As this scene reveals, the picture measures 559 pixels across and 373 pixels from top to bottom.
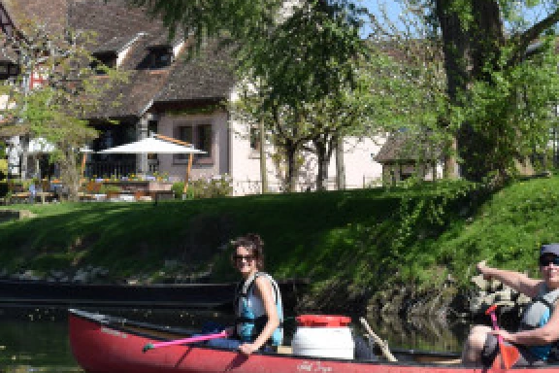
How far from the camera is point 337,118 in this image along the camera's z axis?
43.7 m

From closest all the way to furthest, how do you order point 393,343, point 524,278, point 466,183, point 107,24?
point 524,278 → point 393,343 → point 466,183 → point 107,24

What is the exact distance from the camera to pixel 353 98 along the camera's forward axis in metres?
29.8

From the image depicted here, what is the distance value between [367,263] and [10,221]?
1328 centimetres

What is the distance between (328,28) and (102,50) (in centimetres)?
3013

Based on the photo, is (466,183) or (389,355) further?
(466,183)

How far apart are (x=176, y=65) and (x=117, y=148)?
30.9 feet

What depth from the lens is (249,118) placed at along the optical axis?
4973 cm

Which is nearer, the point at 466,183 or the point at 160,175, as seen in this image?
the point at 466,183

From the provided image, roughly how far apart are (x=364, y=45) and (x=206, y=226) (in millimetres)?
6170

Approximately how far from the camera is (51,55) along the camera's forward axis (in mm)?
51248

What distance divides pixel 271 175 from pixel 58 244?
66.2ft

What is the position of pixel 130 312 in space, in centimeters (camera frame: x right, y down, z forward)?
(-292, 247, 2923)

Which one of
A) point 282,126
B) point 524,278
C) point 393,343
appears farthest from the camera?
point 282,126

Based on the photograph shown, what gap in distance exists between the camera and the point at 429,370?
14.4 m

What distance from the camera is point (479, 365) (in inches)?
570

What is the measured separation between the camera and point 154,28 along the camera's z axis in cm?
5849

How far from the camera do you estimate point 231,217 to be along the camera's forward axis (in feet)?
106

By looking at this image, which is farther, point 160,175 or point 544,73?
point 160,175

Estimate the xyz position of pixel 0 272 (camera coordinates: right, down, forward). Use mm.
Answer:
(-6527, 2012, 34717)

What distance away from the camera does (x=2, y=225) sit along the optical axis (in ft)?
122

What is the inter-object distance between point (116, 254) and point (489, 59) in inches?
446

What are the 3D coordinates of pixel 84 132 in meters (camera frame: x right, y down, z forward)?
(-6.10, -1.69, 46.50)
